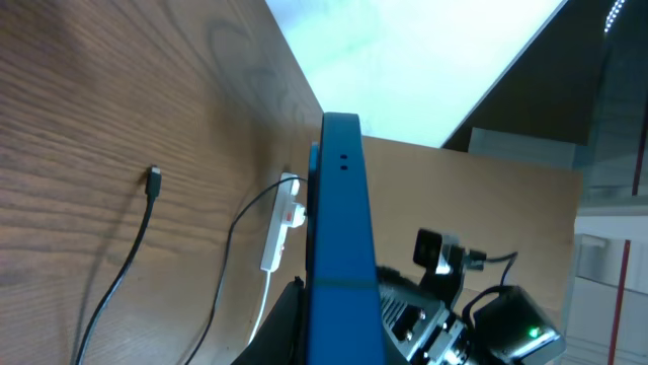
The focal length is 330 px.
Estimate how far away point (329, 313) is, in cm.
6.2
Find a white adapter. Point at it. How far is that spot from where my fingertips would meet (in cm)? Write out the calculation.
Where the fingertips would meet: pixel (323, 299), depth: about 9.5 cm
White adapter: pixel (289, 212), depth: about 65.3 cm
Forward = object depth - fingertip depth = 65.3 - 9.5 = 55.8 cm
Right of the fingertips: about -7.4 cm
Down from the fingertips: about 2.5 cm
Straight-line distance = sqrt(forward^2 + right^2 + down^2) = sqrt(55.8^2 + (-7.4)^2 + 2.5^2) = 56.3 cm
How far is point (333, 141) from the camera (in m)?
0.105
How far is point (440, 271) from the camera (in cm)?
32.7
